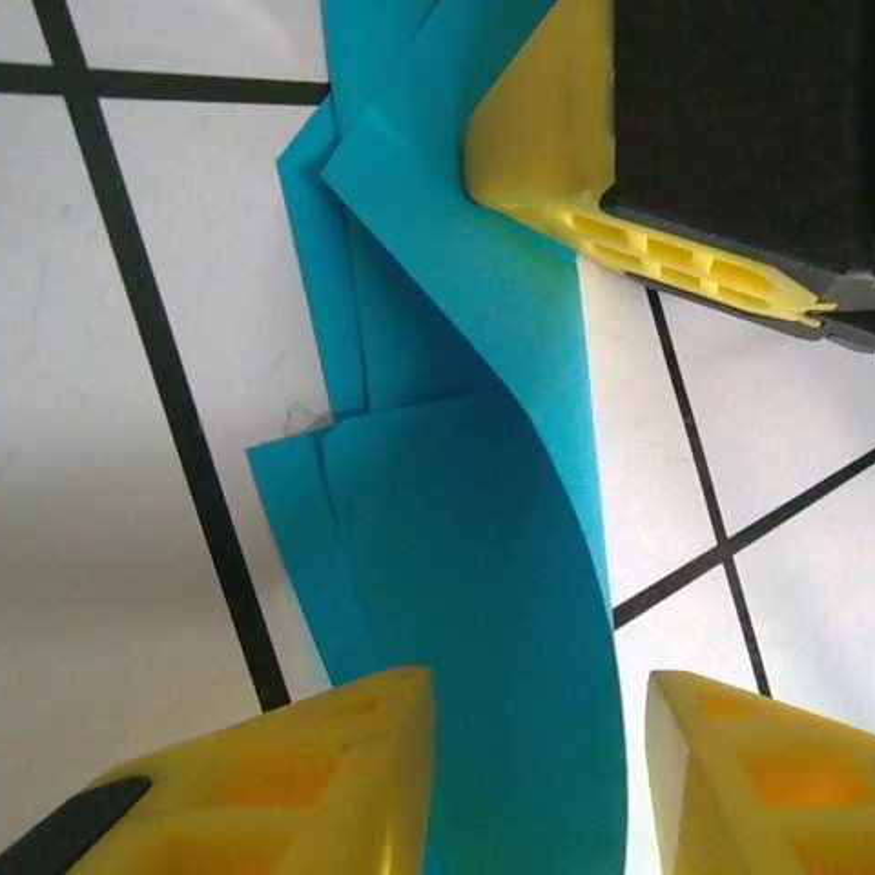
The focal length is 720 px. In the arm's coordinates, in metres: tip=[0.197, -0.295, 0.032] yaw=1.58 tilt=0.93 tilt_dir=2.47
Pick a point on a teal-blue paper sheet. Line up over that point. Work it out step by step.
Teal-blue paper sheet: at (436, 518)
Spot straight below the gripper: (445, 687)
Offset right in the image ≈ -0.003 m
Offset up in the image ≈ 0.025 m
Image right, in the arm's axes = (cos(yaw), sin(yaw)) = (cos(1.58), sin(1.58)) = (-0.009, 1.000)
Image up, in the arm's axes = (-sin(yaw), cos(yaw)) = (-1.000, -0.009)
Move = offset right × image right + offset up × image up = -0.003 × (-0.009, 1.000) + 0.025 × (-1.000, -0.009) = (-0.025, -0.003) m
New position = tip + move = (0.197, -0.295) + (-0.025, -0.003) = (0.172, -0.298) m
Length of the move = √((-0.025)² + (-0.003)²) = 0.025 m
Already lined up (within 0.02 m)? 0.025 ≥ 0.02, so no
